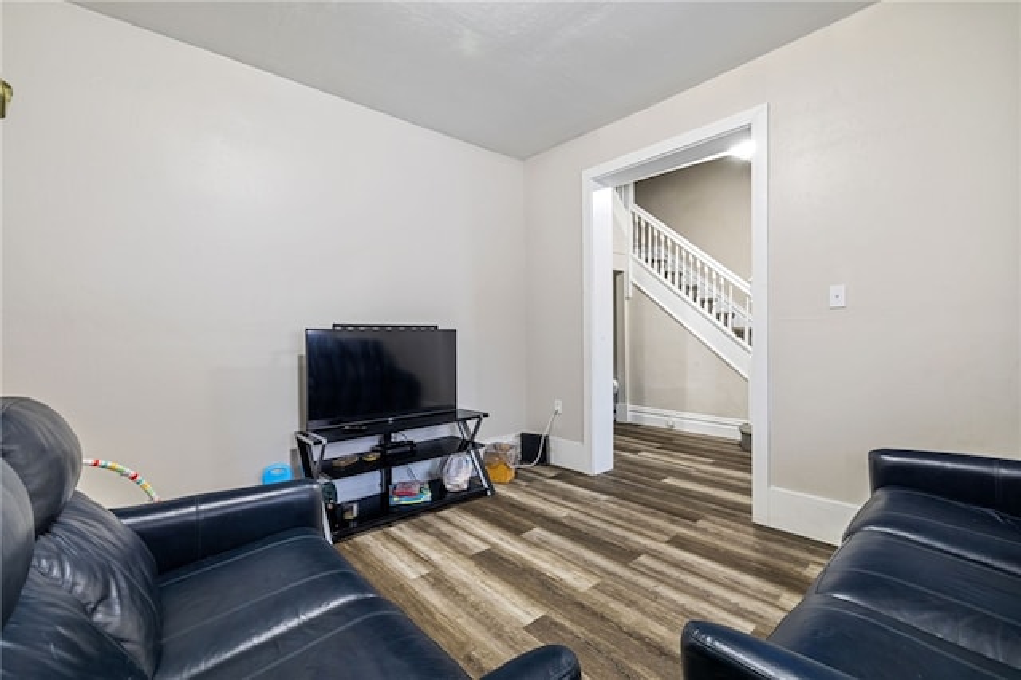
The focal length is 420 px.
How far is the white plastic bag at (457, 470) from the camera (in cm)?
297.3
